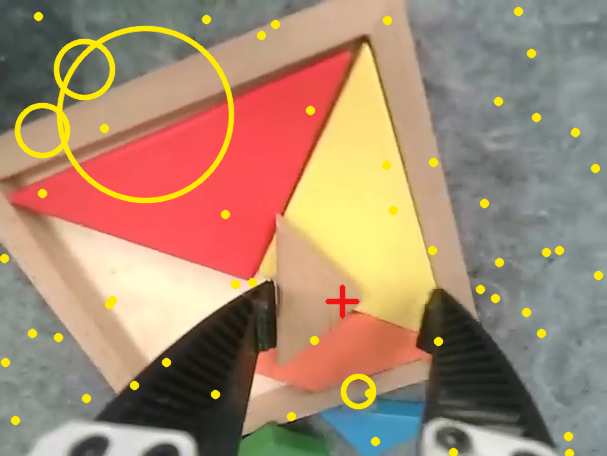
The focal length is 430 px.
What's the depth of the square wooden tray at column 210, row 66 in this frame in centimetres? 10.6 centimetres
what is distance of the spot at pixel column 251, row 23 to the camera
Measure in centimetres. 10.8 centimetres
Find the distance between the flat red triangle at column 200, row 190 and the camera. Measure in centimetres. 11.5 centimetres
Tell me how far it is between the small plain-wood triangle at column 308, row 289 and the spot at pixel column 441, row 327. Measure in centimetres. 3.7 centimetres
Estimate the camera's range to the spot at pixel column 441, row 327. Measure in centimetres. 10.6 centimetres
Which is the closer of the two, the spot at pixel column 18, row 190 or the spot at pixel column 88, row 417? the spot at pixel column 18, row 190
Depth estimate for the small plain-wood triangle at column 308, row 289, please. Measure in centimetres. 12.3 centimetres
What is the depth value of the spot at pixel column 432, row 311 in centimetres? 11.5 centimetres
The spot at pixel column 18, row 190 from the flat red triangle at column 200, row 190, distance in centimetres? 4.6 centimetres
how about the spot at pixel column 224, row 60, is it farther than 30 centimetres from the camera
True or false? false
